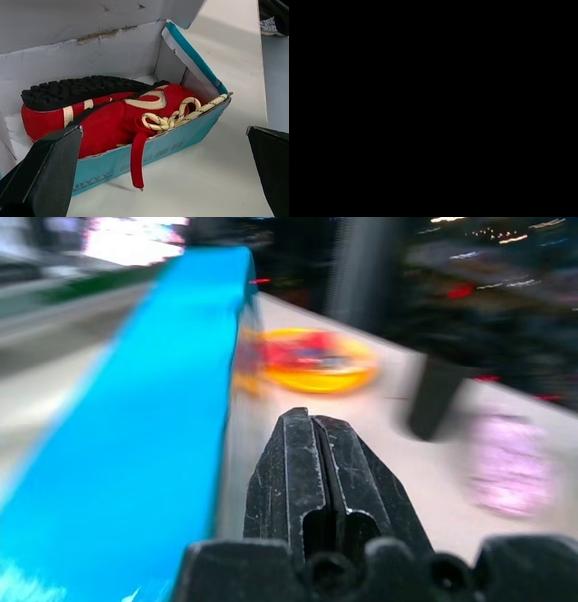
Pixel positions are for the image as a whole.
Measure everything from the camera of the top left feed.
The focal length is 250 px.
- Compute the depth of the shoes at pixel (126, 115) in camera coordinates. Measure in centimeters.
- The depth is 21cm.
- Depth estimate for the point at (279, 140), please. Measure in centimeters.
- Estimated at 8cm.
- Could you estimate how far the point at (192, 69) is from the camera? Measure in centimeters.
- I'd estimate 25cm.
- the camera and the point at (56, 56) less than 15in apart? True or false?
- true
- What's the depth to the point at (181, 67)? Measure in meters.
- The camera is 0.26m from the point at (181, 67).
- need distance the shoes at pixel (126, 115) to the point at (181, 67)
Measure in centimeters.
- Looks like 9cm.
